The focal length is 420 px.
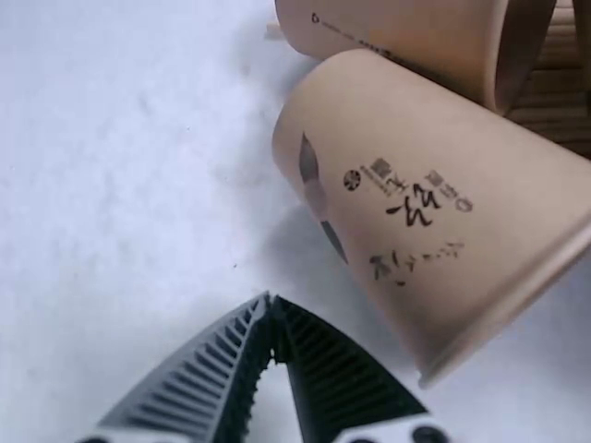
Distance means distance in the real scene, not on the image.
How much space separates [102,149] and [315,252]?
0.329 ft

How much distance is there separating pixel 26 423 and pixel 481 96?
0.18m

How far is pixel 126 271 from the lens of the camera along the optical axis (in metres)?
0.16

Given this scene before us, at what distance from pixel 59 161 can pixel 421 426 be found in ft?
0.56

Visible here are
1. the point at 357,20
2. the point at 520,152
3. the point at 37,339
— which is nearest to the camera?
the point at 520,152

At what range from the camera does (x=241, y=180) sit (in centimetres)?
16.2

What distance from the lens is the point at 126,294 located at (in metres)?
0.16

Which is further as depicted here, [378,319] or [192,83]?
[192,83]

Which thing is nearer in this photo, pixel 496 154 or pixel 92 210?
pixel 496 154

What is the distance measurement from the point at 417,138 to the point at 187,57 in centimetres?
12.4

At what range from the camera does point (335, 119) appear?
111 millimetres

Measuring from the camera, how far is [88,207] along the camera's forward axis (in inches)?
6.70

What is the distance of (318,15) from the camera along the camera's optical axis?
13.7cm

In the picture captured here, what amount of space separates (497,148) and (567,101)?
3.02 inches

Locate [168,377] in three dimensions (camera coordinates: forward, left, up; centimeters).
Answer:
(9.5, 2.7, -3.6)

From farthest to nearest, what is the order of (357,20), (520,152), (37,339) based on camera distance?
(37,339)
(357,20)
(520,152)

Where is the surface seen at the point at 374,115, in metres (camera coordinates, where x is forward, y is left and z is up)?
(0.105, -0.022, 0.025)

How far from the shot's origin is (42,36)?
0.662 feet

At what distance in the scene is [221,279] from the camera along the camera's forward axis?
153mm

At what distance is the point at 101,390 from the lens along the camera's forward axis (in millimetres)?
149

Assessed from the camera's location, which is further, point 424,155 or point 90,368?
point 90,368

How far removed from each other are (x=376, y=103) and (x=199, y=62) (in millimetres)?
103

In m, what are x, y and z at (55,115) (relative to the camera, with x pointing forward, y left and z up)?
(0.186, 0.102, 0.045)
